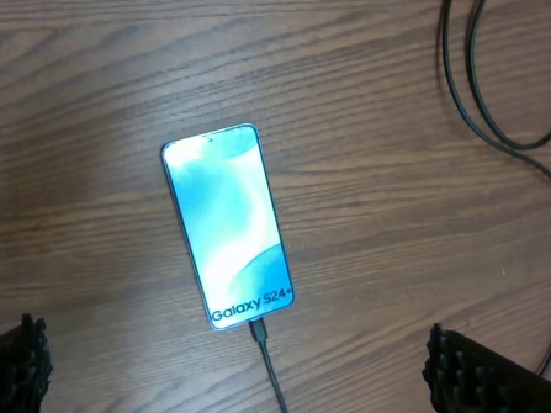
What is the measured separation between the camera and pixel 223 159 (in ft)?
1.00

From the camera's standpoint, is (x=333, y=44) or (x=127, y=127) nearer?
(x=127, y=127)

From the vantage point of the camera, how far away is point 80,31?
0.26 metres

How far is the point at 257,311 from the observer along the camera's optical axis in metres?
0.34

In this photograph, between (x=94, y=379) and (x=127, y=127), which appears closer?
(x=127, y=127)

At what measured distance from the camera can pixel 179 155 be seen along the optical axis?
11.51 inches

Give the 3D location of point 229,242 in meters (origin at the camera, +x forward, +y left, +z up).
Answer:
(0.317, 0.037, -0.028)

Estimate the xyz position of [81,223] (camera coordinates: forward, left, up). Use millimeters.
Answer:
(285, 144, -13)

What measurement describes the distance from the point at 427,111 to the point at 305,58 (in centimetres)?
12.5

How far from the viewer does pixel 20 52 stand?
0.25m

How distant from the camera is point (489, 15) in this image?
14.74 inches

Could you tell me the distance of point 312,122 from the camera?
1.094ft

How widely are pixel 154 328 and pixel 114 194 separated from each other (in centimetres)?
11.4

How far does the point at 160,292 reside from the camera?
314 millimetres

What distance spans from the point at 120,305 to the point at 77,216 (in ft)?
0.25

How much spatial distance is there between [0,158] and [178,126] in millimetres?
125

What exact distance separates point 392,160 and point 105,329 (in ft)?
0.92

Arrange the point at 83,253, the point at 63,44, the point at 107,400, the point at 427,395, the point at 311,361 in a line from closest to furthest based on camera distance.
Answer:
the point at 63,44, the point at 83,253, the point at 107,400, the point at 311,361, the point at 427,395

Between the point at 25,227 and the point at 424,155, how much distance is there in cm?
33.7

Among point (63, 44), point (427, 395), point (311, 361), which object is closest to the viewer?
point (63, 44)

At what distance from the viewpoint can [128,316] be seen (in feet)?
1.01

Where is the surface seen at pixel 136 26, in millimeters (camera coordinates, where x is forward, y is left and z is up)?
(276, 99, 128)

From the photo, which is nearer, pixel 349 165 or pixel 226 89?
pixel 226 89
